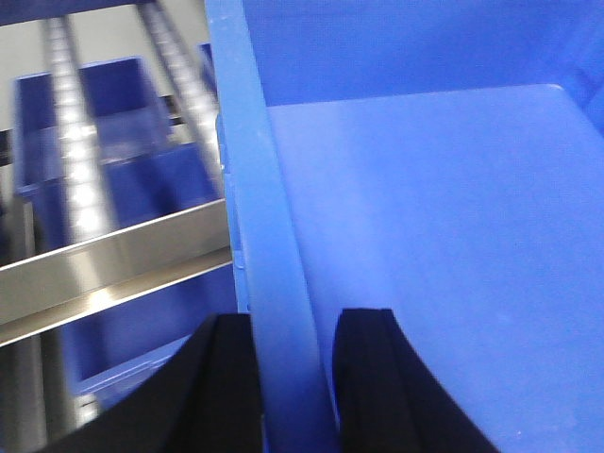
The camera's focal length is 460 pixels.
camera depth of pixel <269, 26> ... 31.0cm
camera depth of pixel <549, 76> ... 40.3cm
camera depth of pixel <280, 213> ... 14.2cm
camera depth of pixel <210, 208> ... 43.4cm
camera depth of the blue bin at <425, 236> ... 31.9cm
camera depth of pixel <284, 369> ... 10.7cm
